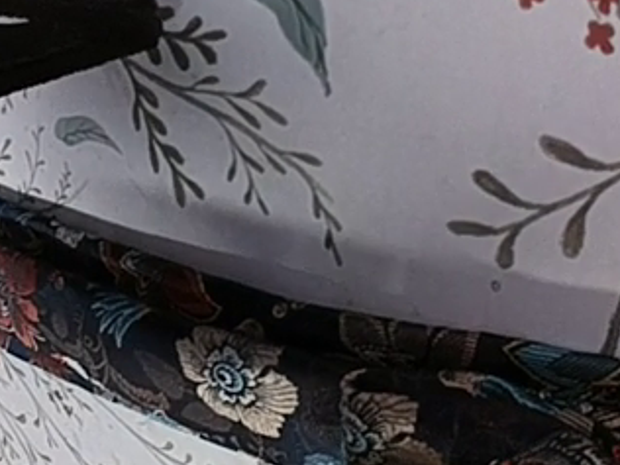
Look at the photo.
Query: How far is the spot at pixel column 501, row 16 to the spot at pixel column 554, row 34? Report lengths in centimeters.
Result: 0.7 cm
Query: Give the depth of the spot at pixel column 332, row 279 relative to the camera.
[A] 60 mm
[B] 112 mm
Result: [B] 112 mm
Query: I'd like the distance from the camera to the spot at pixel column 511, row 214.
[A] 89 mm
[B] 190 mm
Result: [A] 89 mm
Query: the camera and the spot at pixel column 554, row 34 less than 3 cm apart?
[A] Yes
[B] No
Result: [B] No
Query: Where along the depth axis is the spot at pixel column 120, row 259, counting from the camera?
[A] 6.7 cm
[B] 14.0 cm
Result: [B] 14.0 cm
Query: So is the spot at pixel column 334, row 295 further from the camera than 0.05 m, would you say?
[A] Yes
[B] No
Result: [A] Yes
